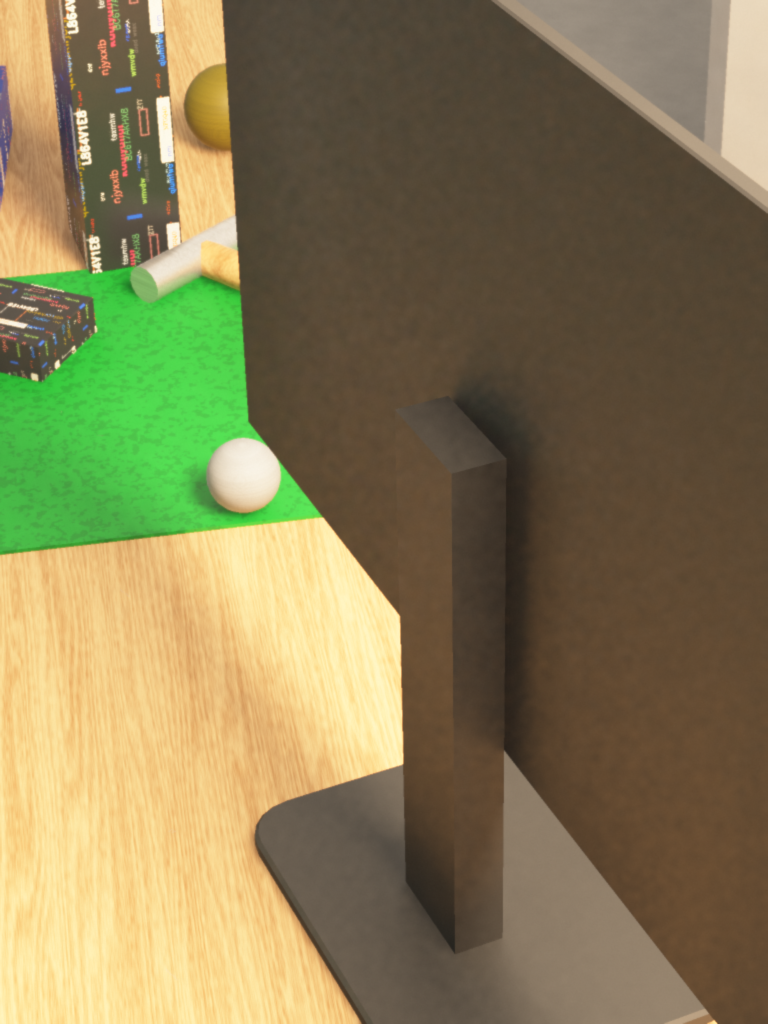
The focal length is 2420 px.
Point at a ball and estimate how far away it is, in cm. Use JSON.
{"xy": [243, 475], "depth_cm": 142.6}
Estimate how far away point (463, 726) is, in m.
1.059
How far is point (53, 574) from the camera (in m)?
1.411
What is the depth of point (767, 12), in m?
3.103
